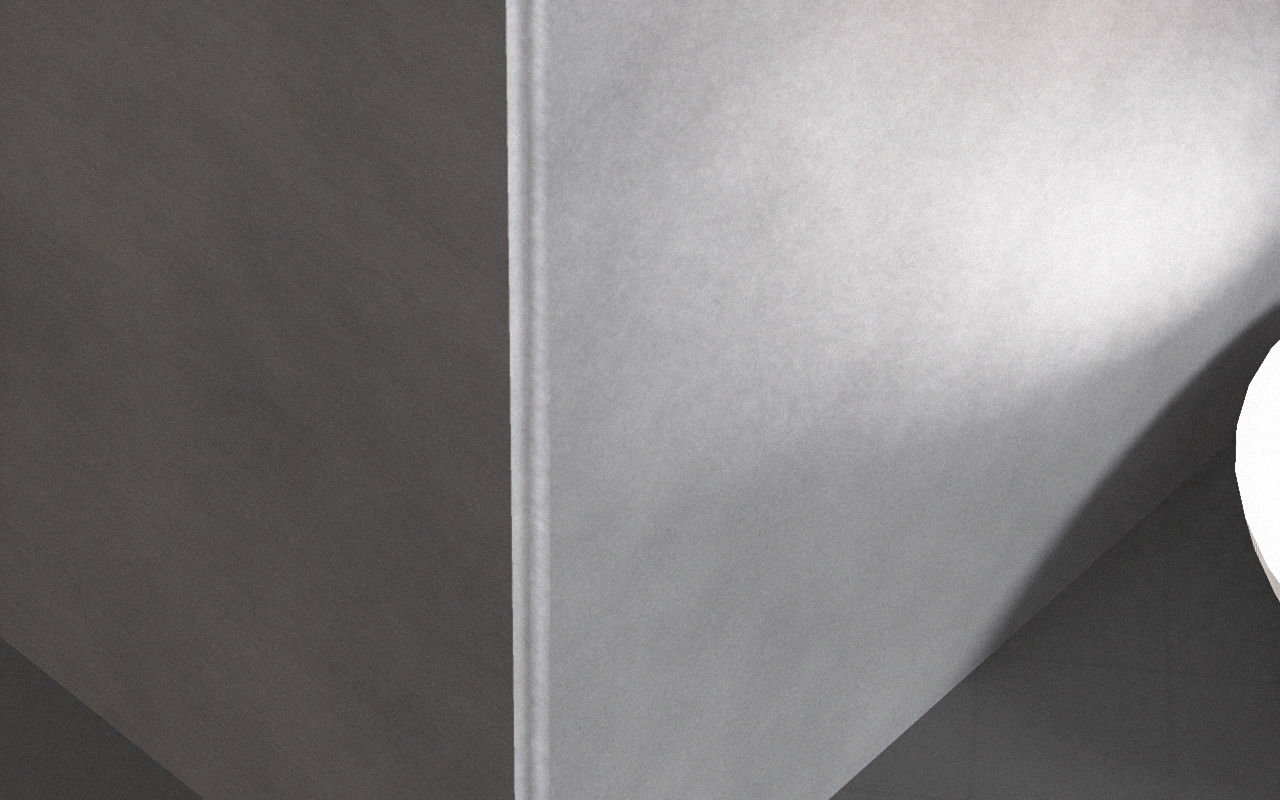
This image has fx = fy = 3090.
Q: At what distance from the camera does the surface at (1042, 242) appear? I need it in inches.
A: 19.9
Q: How much more depth does the surface at (125, 654) have than the surface at (641, 274)? I need it in inches.
A: 5.0
Q: I want to know how far the surface at (756, 229) is from the camera. I need it in inches.
A: 16.9
Q: how far away is the surface at (641, 274) from the surface at (125, 654)
I need it in inches.
A: 6.6
Q: Tell me the distance from the viewpoint to the surface at (37, 659). I need it in inches.
A: 22.4
